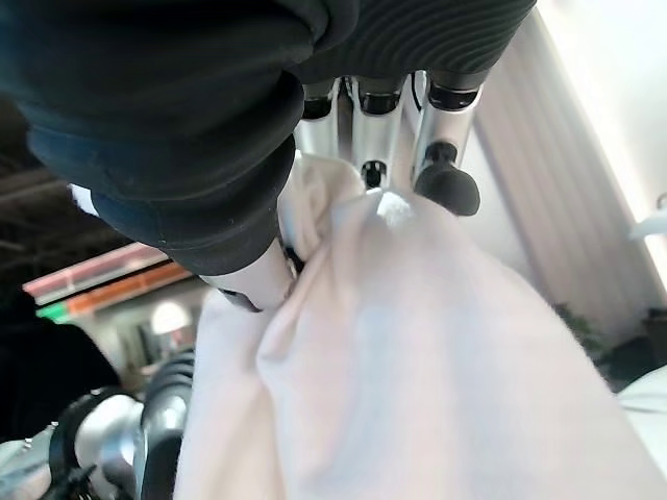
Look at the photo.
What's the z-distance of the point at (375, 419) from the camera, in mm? 78 millimetres
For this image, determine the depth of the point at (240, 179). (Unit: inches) 2.4 inches
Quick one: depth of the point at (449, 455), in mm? 74 millimetres
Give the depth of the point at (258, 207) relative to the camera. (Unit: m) 0.066 metres
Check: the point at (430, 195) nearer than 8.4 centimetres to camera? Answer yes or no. No
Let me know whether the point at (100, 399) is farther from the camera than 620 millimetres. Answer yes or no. No
